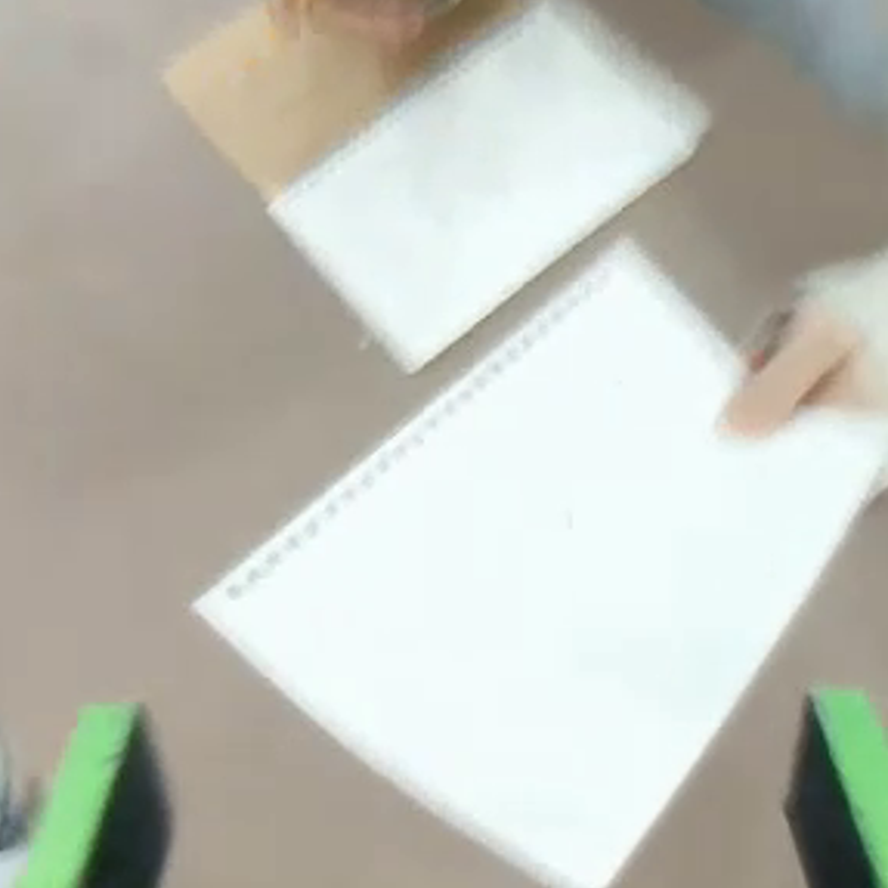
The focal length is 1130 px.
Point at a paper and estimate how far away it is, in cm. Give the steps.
Pixel: (549, 128)
Endpoints: (340, 290), (636, 56)
Size in pixels = sqrt((636 - 340)**2 + (290 - 56)**2) = 377 px
Real size ~ 21.4 cm
Distance from the camera = focal length * real size / size in pixels = 1130 * 21.4 / 377 = 64.1 cm
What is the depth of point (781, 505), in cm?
38.4
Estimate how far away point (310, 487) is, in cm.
56.4
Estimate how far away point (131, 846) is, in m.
0.122
